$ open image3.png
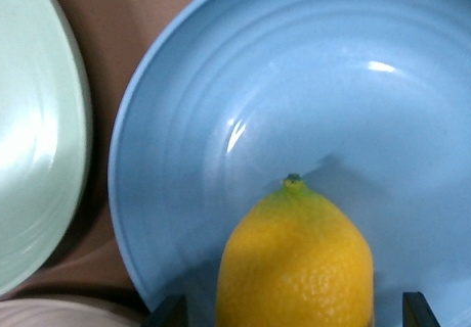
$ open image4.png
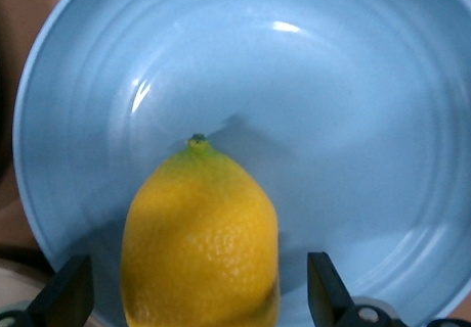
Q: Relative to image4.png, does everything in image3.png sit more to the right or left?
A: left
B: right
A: B: right
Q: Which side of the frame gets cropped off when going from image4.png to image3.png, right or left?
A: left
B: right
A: B: right
